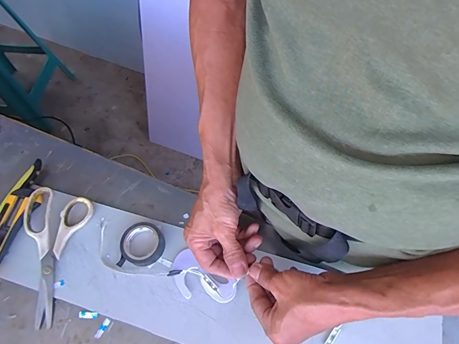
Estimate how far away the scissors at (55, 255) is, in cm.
45.3
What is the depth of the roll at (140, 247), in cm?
45.4
